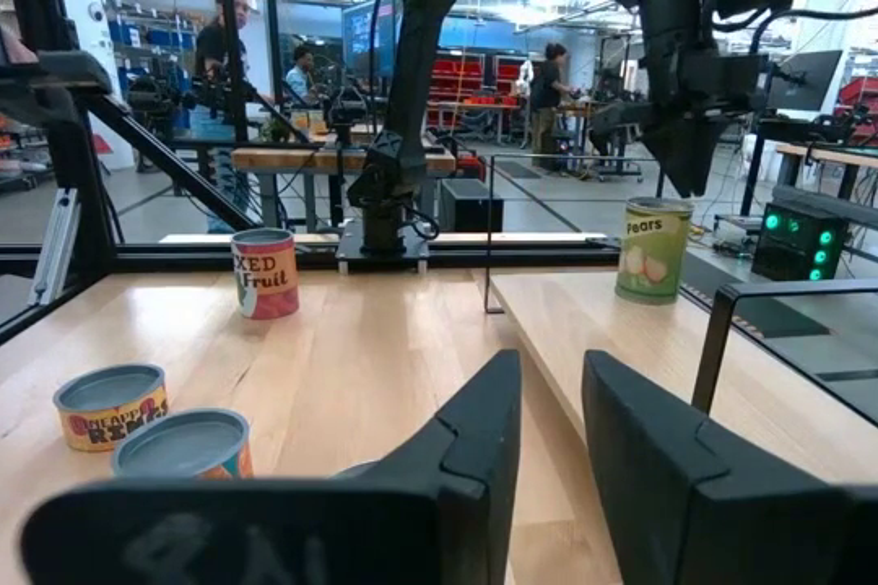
[request] what's the side-to-side gap from the fingers to the green can
a: left: 14.0 centimeters
b: right: 14.0 centimeters
[reply] b
[request] How far does the hand need to go straight ahead to be even with the green can?
a: 41.0 centimeters
b: 77.8 centimeters
c: 147.7 centimeters
d: 280.3 centimeters
[reply] a
